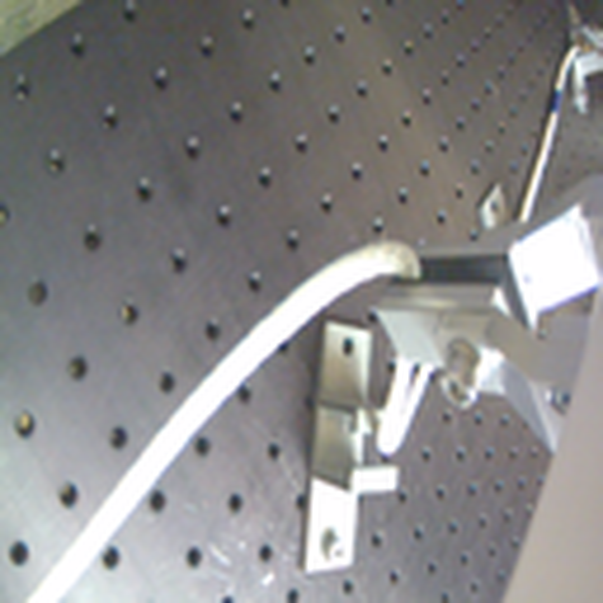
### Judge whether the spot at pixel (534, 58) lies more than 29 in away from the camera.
Nope.

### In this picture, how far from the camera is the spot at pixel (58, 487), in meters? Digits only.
0.160

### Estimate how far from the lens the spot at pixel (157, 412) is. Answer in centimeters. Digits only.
18.4

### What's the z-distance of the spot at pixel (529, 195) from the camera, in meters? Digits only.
0.359

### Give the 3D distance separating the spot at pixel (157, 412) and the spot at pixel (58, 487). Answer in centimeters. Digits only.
4.3

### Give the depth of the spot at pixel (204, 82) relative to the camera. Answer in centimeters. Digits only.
19.9

